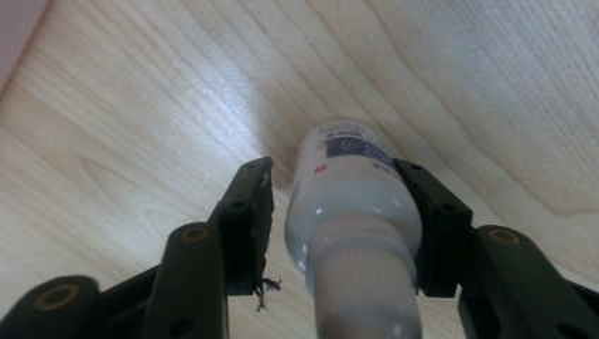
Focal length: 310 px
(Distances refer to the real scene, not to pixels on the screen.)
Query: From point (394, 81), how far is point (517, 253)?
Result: 62 millimetres
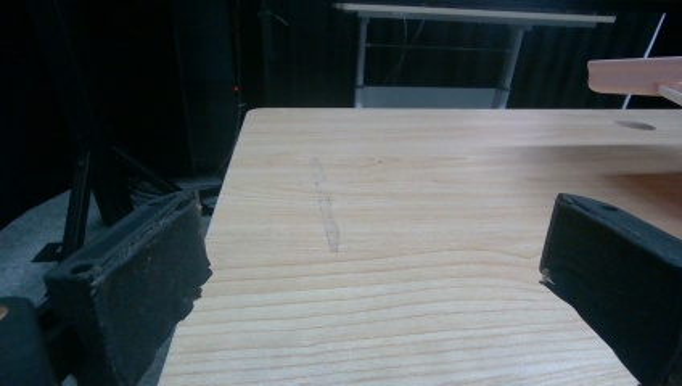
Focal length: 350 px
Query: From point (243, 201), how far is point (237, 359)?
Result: 161 millimetres
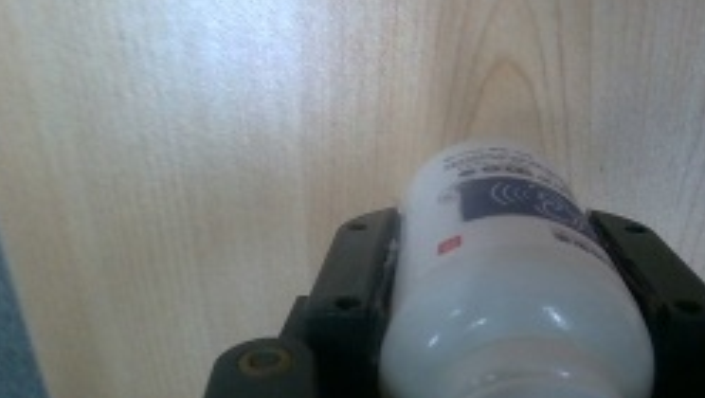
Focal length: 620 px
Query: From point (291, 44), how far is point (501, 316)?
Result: 90 millimetres
